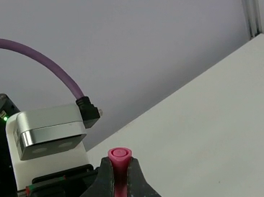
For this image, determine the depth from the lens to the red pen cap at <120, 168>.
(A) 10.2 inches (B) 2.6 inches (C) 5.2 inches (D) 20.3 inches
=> C
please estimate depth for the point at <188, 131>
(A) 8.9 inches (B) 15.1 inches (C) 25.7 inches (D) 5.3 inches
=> C
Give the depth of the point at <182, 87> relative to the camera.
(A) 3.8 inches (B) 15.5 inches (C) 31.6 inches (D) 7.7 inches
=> C
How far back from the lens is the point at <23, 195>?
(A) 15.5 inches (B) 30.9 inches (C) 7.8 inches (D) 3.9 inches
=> C
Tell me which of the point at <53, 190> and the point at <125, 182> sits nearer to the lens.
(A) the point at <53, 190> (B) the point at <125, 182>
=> B
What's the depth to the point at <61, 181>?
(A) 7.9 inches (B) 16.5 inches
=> A
